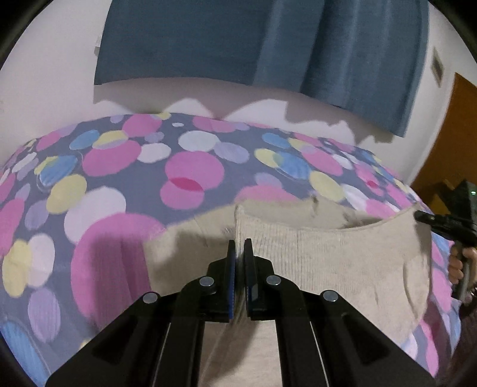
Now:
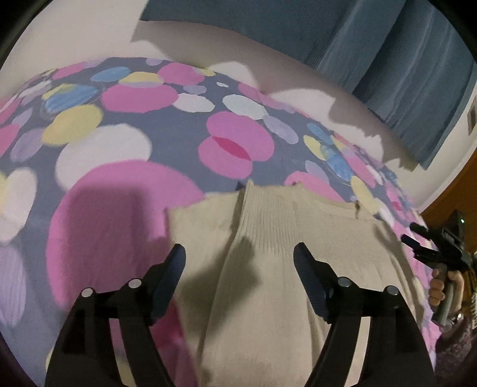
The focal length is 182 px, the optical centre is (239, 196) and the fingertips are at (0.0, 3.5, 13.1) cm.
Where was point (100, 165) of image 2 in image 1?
[94, 222]
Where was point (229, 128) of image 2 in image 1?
[183, 167]
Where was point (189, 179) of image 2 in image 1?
[155, 219]
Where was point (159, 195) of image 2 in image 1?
[136, 236]
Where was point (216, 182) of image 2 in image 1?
[176, 216]
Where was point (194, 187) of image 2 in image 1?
[160, 224]
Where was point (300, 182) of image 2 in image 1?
[247, 197]
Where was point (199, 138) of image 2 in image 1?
[160, 183]
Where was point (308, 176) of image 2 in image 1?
[258, 188]
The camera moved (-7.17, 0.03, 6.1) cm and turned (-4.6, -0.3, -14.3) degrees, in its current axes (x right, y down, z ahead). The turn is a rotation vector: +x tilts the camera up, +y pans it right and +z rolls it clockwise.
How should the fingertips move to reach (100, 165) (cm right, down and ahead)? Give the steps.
Match in image 1: (94, 222)
Lens distortion: too large to triangulate
Depth by eye ≈ 14.8 cm
Right of the camera ≈ -14.5 cm
Down from the camera ≈ -3.3 cm
Offset = (right, down, depth) − fingertips = (-14.5, -3.3, 14.8) − (0.0, 3.5, 13.1) = (-14.5, -6.8, 1.7) cm
Between the fingers? no
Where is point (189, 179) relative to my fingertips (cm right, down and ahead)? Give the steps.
Match in image 1: (155, 219)
Lens distortion: too large to triangulate
Depth by eye ≈ 18.8 cm
Right of the camera ≈ -5.3 cm
Down from the camera ≈ -1.9 cm
Offset = (right, down, depth) − fingertips = (-5.3, -1.9, 18.8) − (0.0, 3.5, 13.1) = (-5.3, -5.4, 5.7) cm
Between the fingers? no
